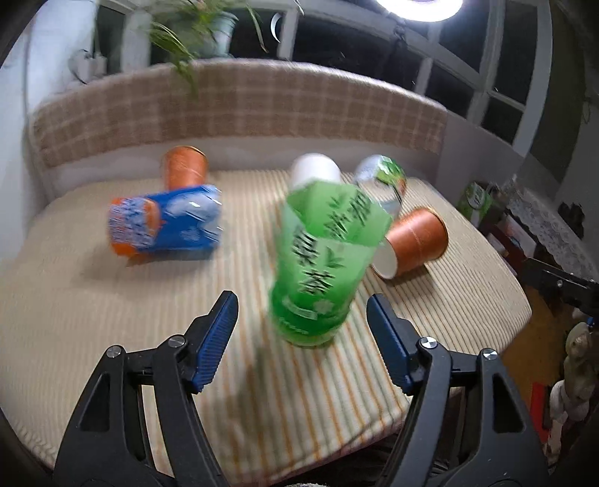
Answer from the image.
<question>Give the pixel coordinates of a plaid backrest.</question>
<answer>column 243, row 105</answer>
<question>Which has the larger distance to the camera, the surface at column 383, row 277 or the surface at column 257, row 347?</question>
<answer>The surface at column 383, row 277.</answer>
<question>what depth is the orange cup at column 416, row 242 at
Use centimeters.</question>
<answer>22.2 centimeters.</answer>
